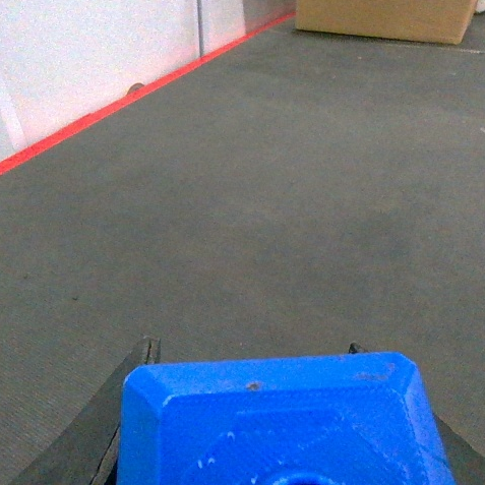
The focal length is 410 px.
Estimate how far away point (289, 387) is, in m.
0.061
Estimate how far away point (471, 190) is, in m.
0.533
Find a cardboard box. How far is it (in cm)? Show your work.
Location: (450, 21)
Edges: (296, 20), (470, 20)
Size in pixels = 470 − 296 = 174 px
True size ≈ 45.4 cm
Distance from the camera = focal length × true size ÷ size in pixels = 410 × 45.4 ÷ 174 = 107.0 cm
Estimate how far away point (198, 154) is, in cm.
63.8
